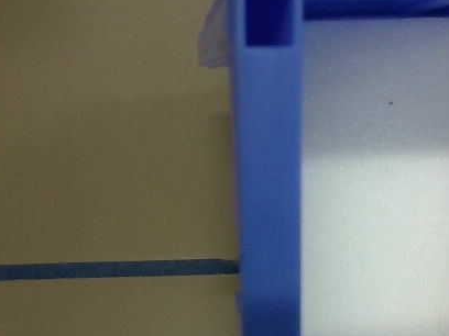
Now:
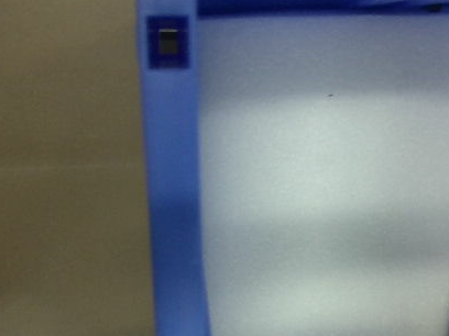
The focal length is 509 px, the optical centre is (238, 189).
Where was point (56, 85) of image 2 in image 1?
out of view
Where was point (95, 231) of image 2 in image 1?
out of view
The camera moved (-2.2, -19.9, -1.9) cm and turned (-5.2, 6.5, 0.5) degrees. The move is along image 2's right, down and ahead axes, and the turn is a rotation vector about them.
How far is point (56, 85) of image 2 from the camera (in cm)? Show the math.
Same point in image 1: out of view, so can't triangulate
Estimated depth ~ 22.4 cm
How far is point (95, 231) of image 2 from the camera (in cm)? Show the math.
Same point in image 1: out of view, so can't triangulate
Estimated depth ~ 24.2 cm
